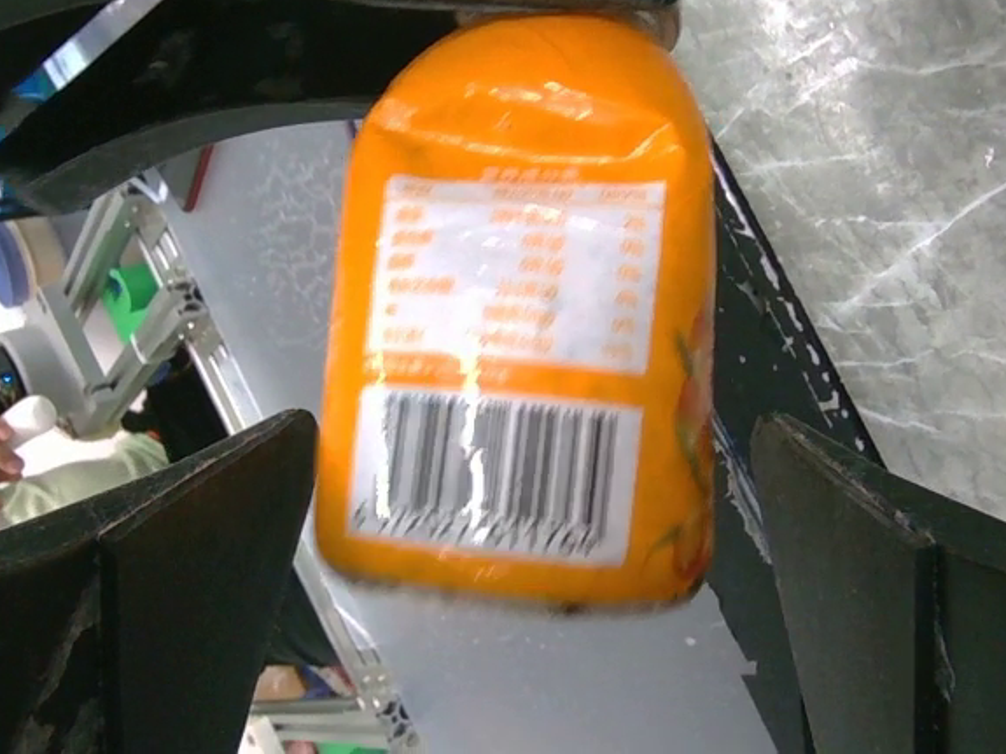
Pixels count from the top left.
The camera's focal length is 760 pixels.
**Question:** Is the orange bottle at (x=516, y=464)'s width bigger than 3 centimetres?
**Answer:** yes

**Question:** In the real world, how long is the orange bottle at (x=516, y=464) (cm)? A rough figure will do. Use a full sentence.
**Answer:** The longest side of the orange bottle at (x=516, y=464) is approximately 8 centimetres.

